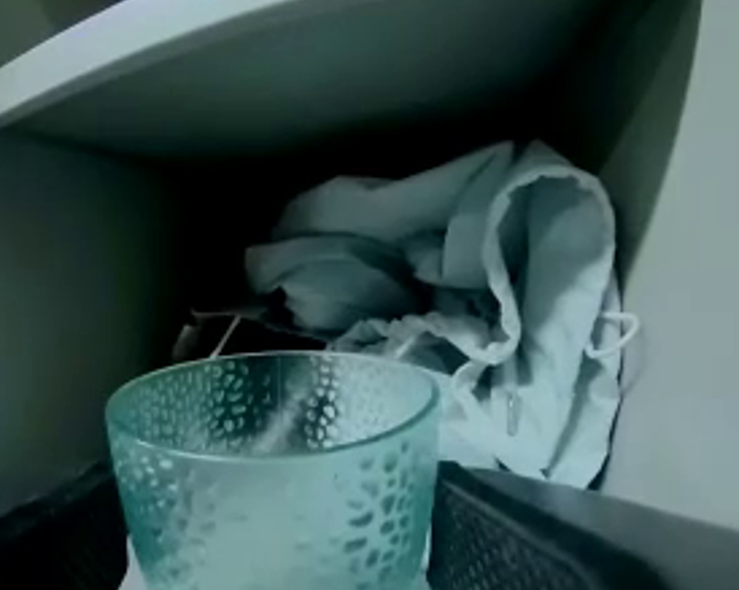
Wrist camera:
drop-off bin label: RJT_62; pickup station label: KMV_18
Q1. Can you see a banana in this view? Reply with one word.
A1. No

Q2. Would you say the point located at 324,9 sits under 0.2 m away from the camera? (yes/no)
A2. Yes

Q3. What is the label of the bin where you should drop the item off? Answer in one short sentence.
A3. The drop-off bin label is RJT_62.

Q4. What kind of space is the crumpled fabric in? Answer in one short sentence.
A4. It is inside a dark, box-like compartment with plain pale walls.

Q5. Tell me how far into the scene the cup located at 279,529 sits, measured from the camera. (Unit: metres) Number only.
A5. 0.061

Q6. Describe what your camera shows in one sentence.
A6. A greenish, see-through cup with a pebbled pattern is in front of a crumpled pale cloth item inside a dim, box-like compartment.

